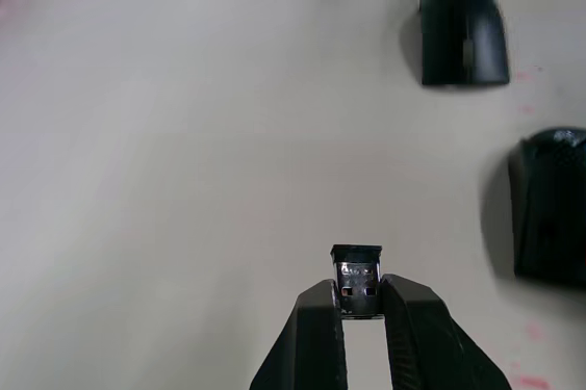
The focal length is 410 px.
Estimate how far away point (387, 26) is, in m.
0.30
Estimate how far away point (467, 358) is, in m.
0.07
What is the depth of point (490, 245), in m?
0.20
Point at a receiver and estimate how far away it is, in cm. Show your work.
Location: (355, 282)
Edges: (356, 244), (356, 317)
Apparent size = 317 − 244 = 73 px
Physical size ≈ 1.8 cm
Depth = focal length × physical size / apparent size = 410 × 1.8 / 73 = 10.1 cm
